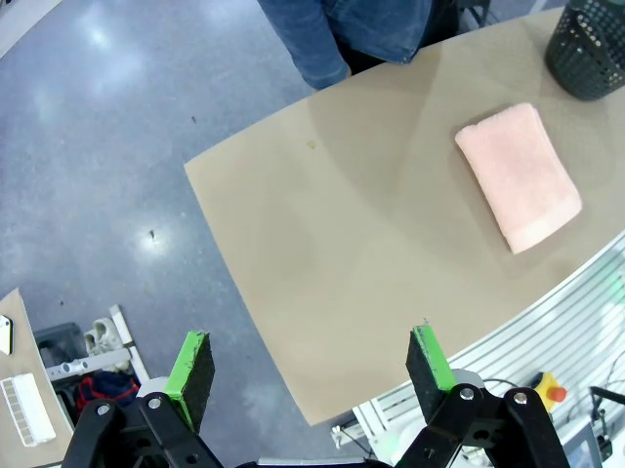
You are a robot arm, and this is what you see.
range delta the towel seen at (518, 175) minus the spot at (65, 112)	-1.23 m.
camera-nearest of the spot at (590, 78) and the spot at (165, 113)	The spot at (590, 78).
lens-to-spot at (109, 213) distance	1.69 m.
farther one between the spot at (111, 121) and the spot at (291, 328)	The spot at (111, 121).
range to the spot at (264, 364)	1.55 m.
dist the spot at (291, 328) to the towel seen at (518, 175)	0.53 m.
